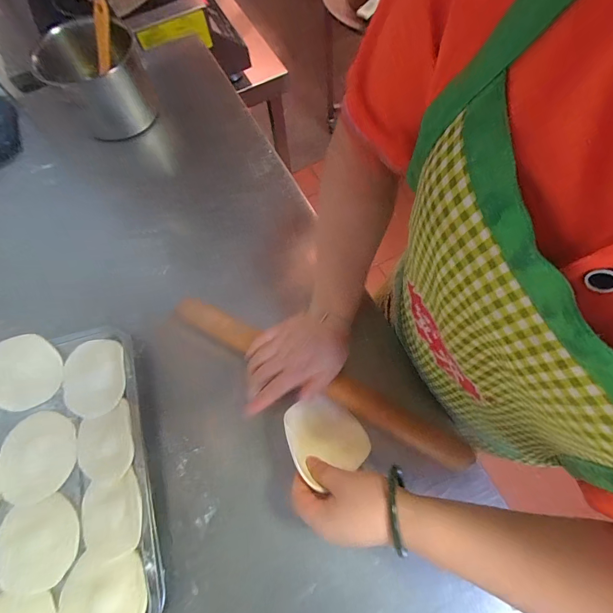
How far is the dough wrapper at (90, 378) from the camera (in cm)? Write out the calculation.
Edge pixels: (93, 339), (93, 418)
Actual size ≈ 10.0 cm
Apparent size = 418 − 339 = 79 px
Focal length ≈ 330 px
Depth = focal length × actual size ÷ apparent size = 330 × 10.0 ÷ 79 = 41.8 cm
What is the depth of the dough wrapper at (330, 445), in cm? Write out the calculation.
Edge pixels: (300, 400), (350, 471)
Actual size ≈ 9.6 cm
Apparent size = √((350 − 300)² + (471 − 400)²) = 87 px
Depth = focal length × actual size ÷ apparent size = 330 × 9.6 ÷ 87 = 36.4 cm
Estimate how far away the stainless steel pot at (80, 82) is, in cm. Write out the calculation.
Edge pixels: (53, 27), (146, 131)
Actual size ≈ 23.6 cm
Apparent size = √((146 − 53)² + (131 − 27)²) = 140 px
Depth = focal length × actual size ÷ apparent size = 330 × 23.6 ÷ 140 = 55.6 cm
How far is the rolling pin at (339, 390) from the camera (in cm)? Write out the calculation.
Edge pixels: (181, 303), (472, 461)
Actual size ≈ 40.6 cm
Apparent size = √((472 − 181)² + (461 − 303)²) = 331 px
Depth = focal length × actual size ÷ apparent size = 330 × 40.6 ÷ 331 = 40.5 cm
